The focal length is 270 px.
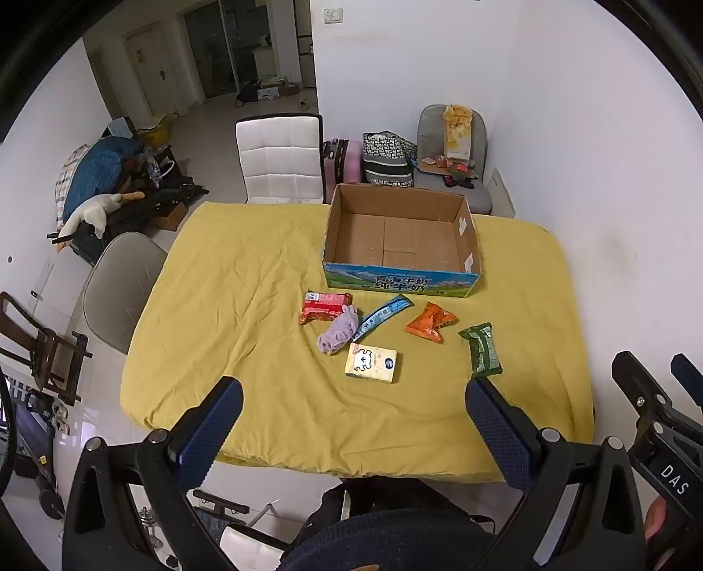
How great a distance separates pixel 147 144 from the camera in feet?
7.46

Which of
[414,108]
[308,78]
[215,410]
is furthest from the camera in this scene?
[308,78]

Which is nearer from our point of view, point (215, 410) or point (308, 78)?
point (215, 410)

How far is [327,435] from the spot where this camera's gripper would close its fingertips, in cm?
39.3

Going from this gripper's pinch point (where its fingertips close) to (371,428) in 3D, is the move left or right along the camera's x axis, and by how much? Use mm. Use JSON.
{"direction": "right", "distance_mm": 41}

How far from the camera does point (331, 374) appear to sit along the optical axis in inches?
20.18

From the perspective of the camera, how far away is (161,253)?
0.73 meters

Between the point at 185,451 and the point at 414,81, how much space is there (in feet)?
4.92

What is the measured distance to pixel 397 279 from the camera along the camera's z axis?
55.6 centimetres

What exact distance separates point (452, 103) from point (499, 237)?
2.976 feet

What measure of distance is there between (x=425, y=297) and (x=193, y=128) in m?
3.70

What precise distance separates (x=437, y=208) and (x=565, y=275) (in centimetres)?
43.1

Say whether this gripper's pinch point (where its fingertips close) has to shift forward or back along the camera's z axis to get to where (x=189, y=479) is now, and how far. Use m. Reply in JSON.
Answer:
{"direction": "back", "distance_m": 0.069}

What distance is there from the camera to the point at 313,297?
580 mm

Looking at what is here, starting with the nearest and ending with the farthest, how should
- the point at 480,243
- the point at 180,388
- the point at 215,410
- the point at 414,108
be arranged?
1. the point at 215,410
2. the point at 180,388
3. the point at 480,243
4. the point at 414,108

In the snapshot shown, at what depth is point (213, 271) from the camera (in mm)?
622

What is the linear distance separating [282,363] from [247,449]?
19.3 centimetres

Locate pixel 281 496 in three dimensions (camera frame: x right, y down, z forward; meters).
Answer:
(-0.304, 0.877, 0.922)

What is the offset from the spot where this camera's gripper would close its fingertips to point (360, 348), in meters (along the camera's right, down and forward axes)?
(0.020, 0.064, 0.384)

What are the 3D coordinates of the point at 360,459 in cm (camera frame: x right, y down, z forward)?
(1.9, 29.8, 43.1)

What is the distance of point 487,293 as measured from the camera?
59.7 cm

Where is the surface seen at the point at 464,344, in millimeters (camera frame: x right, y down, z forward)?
(249, 101, 542)

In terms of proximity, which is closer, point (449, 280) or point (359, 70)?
point (449, 280)

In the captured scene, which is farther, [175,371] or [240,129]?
[240,129]

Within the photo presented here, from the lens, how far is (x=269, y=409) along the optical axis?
0.47m

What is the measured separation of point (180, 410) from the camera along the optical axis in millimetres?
448

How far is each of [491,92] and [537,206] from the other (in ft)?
2.31
